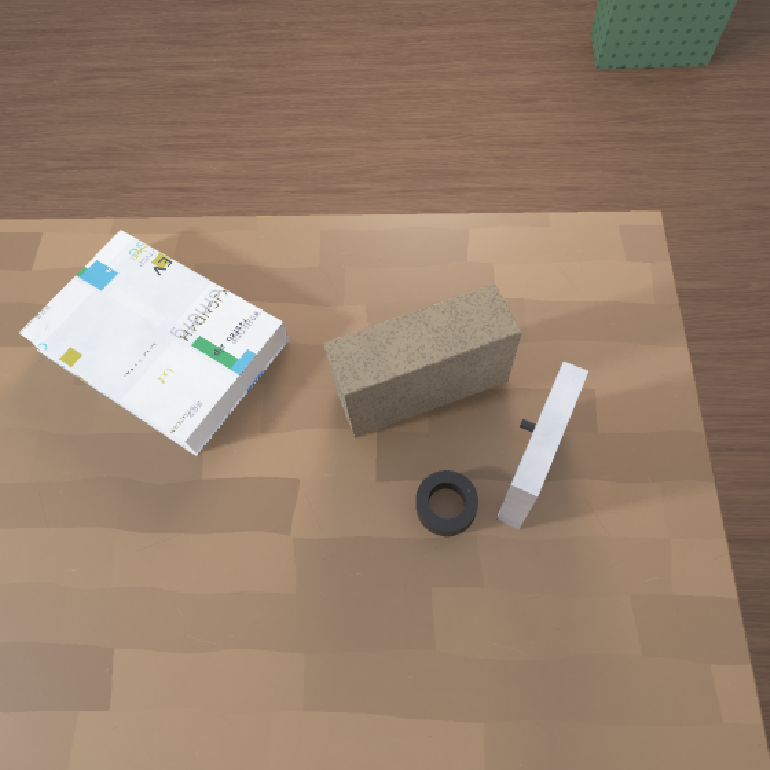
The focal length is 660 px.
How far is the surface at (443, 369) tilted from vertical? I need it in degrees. 0
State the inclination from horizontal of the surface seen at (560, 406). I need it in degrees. 0
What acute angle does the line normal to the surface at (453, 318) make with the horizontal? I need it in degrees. 90
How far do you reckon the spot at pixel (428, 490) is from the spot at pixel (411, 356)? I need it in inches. 4.7
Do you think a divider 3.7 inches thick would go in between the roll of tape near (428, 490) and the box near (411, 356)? no
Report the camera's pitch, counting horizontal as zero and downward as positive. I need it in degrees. 64
